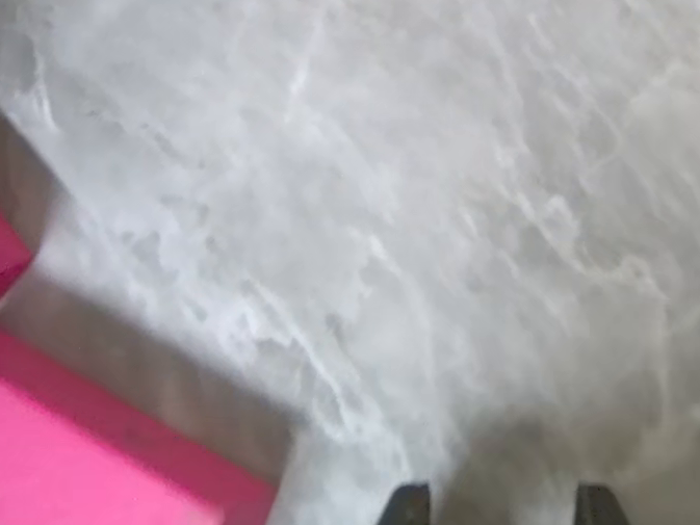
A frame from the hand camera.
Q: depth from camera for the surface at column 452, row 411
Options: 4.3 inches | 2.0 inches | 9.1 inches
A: 4.3 inches
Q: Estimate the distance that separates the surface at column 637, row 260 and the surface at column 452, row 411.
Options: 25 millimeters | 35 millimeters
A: 35 millimeters
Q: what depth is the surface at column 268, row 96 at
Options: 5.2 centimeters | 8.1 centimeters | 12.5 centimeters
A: 12.5 centimeters
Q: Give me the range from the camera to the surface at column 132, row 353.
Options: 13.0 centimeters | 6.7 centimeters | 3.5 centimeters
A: 13.0 centimeters
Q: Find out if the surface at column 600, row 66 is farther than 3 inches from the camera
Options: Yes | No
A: Yes
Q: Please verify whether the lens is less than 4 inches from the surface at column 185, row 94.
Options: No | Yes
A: No
